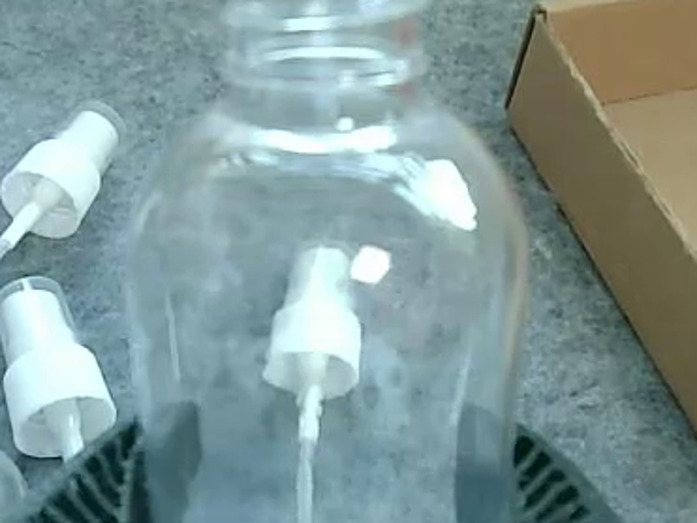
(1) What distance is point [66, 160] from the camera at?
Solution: Its depth is about 0.224 meters.
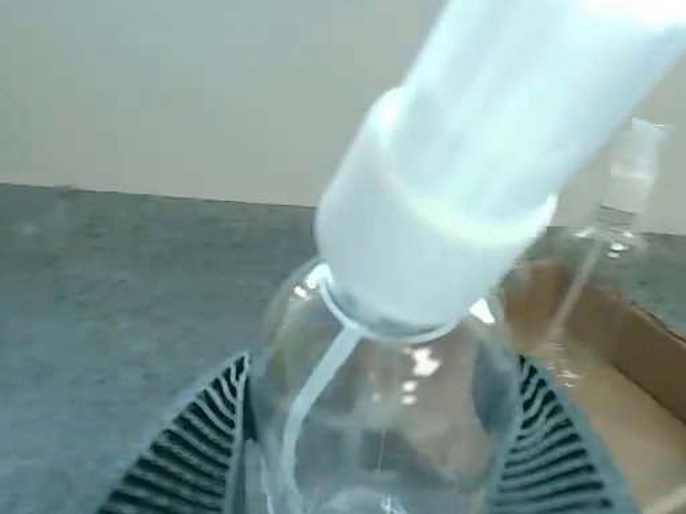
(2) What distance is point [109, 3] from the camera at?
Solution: Its depth is about 0.429 meters.
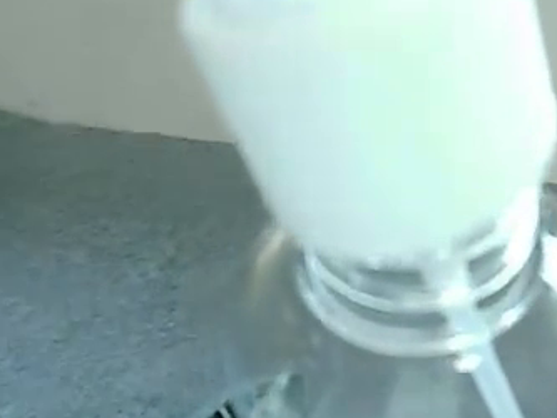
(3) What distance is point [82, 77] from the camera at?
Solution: Its depth is about 0.691 meters.
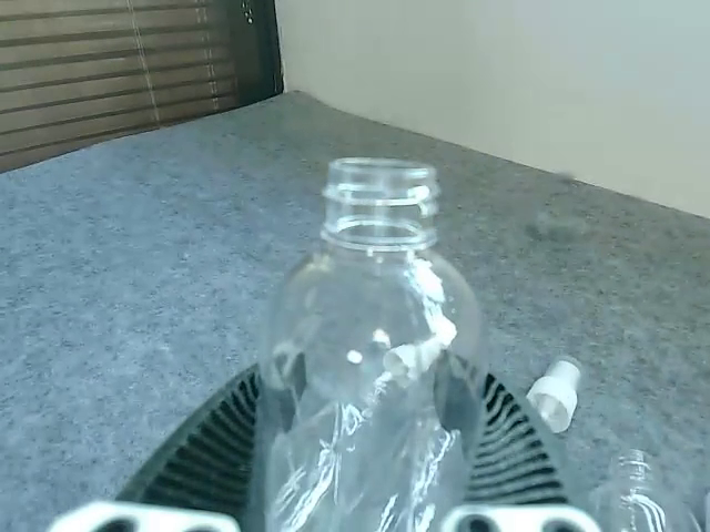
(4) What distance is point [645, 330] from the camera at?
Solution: Its depth is about 0.304 meters.
